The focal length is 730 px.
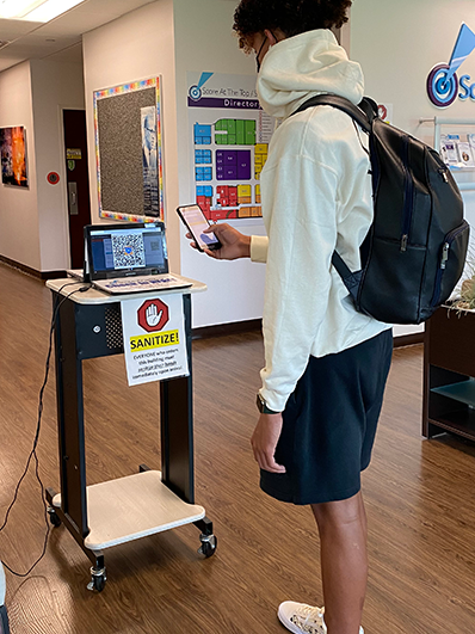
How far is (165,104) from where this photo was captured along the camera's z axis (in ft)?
18.7

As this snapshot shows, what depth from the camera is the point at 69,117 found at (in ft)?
30.5

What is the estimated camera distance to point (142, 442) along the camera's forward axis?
3.74 metres

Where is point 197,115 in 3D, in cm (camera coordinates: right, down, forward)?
(-31, -158, 565)

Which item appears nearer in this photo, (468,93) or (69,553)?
(69,553)

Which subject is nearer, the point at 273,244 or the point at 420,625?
the point at 273,244

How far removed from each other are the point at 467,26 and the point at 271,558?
4.62 metres

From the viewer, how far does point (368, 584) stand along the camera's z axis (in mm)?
2450

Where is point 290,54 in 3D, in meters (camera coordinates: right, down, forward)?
(0.12, -0.60, 1.64)

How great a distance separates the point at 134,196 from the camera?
632 cm

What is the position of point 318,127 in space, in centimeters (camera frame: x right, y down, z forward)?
(17, -40, 150)

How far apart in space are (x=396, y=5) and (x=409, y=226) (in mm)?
4273

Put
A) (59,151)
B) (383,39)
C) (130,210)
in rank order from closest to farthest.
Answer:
(383,39)
(130,210)
(59,151)

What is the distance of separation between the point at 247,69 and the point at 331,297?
468cm

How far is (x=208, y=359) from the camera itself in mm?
5326

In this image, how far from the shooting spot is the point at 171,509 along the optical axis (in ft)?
8.79

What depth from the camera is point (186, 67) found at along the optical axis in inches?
218

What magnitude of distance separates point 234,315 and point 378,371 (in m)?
4.43

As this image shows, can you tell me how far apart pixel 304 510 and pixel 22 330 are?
406cm

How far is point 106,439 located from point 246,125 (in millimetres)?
3159

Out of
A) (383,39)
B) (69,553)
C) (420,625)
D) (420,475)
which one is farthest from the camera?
(383,39)

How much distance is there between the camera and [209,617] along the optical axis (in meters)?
2.29
